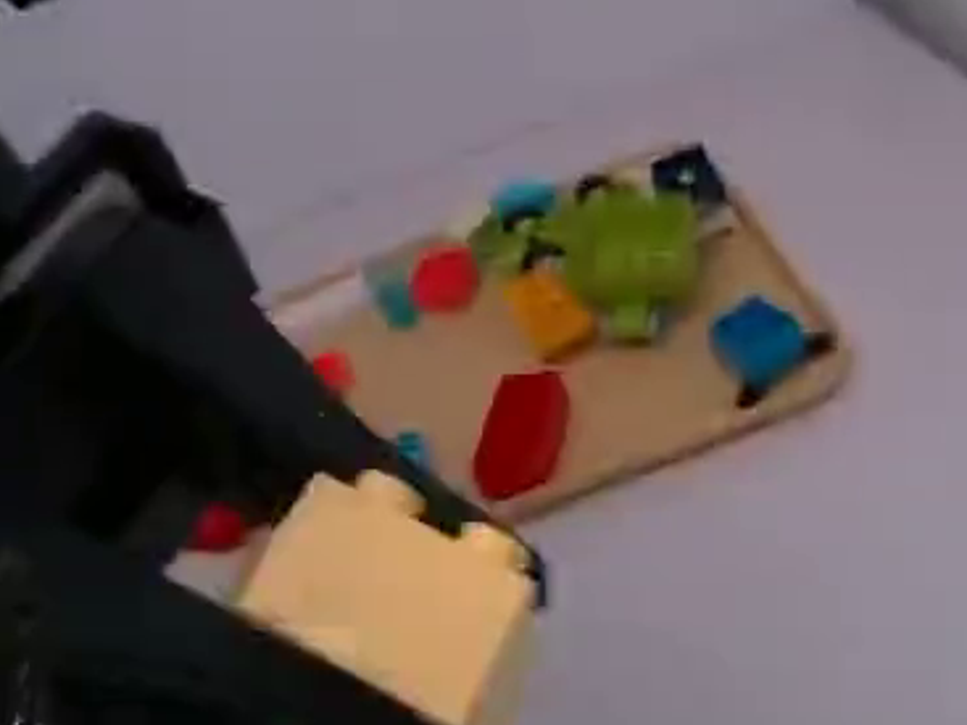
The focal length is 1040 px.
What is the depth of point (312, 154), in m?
0.805
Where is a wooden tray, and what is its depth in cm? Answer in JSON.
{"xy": [667, 404], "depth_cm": 49.7}
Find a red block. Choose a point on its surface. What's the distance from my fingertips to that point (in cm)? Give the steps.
Where the fingertips would meet: pixel (535, 596), depth ≈ 9.5 cm
Red block: pixel (525, 438), depth ≈ 47.8 cm
Forward = object depth - fingertip depth = 47.8 - 9.5 = 38.3 cm
Right of the fingertips ≈ -0.2 cm
Down from the fingertips ≈ 6.7 cm
Distance = √(forward² + right² + down²) = √(38.3² + (-0.2)² + 6.7²) = 38.9 cm
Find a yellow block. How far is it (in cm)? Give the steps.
Pixel: (386, 602)
Edge pixels: (287, 515), (522, 671)
Apparent size = √((522 - 287)² + (671 - 515)²) = 282 px
Real size ≈ 3.7 cm
Distance from the camera = focal length × real size / apparent size = 1040 × 3.7 / 282 = 13.6 cm
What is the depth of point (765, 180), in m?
0.640
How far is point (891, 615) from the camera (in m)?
0.372
